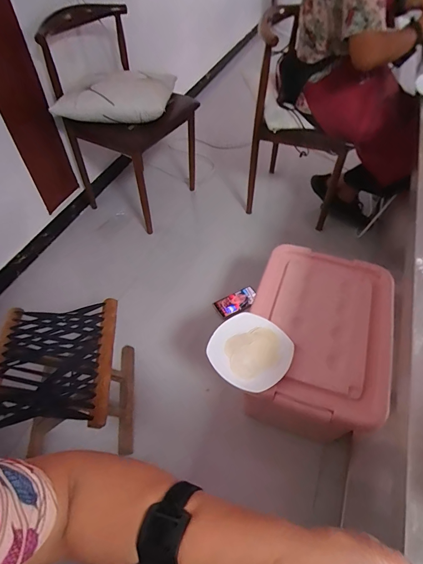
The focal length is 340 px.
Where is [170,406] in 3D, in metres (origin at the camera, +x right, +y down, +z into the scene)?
(-0.126, 0.379, 1.026)

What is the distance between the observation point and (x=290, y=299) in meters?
0.884

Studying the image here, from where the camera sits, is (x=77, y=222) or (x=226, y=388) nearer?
(x=226, y=388)

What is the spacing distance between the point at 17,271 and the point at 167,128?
2.777 ft

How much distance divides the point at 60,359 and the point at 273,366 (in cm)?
50.9

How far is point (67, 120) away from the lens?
4.108ft

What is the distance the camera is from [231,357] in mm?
759

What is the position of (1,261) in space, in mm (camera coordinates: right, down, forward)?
(-818, -79, 1315)

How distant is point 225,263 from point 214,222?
0.197 metres

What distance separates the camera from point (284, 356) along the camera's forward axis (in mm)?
756

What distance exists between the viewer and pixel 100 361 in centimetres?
78.7

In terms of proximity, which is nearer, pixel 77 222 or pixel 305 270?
pixel 305 270

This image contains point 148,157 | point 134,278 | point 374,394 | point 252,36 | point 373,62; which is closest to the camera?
point 374,394

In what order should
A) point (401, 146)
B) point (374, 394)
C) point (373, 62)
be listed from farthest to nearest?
point (401, 146), point (373, 62), point (374, 394)

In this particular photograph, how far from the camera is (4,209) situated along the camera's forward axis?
1.134 m

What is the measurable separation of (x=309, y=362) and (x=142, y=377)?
0.535 m

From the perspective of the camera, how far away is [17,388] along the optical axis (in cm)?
77.1

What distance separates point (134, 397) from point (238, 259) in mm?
820

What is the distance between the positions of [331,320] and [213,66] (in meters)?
1.878

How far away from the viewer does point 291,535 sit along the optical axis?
0.248 metres

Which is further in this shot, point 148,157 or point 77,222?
point 148,157

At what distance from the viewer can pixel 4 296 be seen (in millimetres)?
1341

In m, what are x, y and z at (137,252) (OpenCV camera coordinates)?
(-0.343, -0.138, 1.564)
